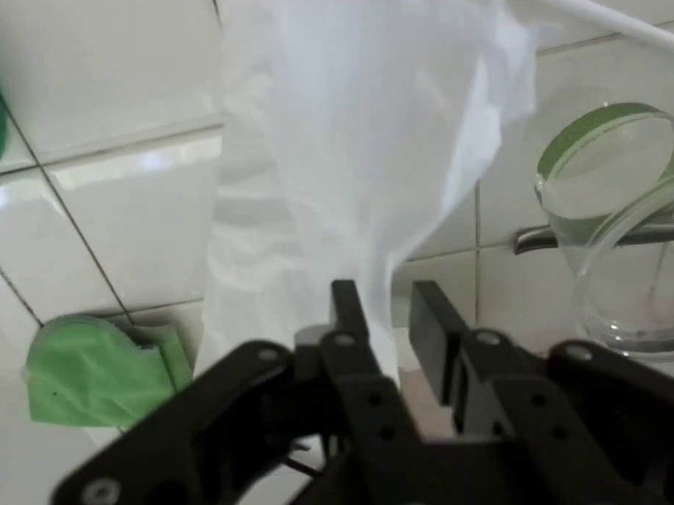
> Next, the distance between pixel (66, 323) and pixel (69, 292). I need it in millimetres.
About 23 mm.
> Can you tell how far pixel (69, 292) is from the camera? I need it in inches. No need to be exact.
Roughly 13 in.
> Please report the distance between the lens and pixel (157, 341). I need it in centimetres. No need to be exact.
33 cm, roughly.
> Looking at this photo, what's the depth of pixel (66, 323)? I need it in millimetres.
That's 329 mm.
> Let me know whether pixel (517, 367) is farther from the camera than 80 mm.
Yes.
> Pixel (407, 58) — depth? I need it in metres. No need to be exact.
Close to 0.21 m.
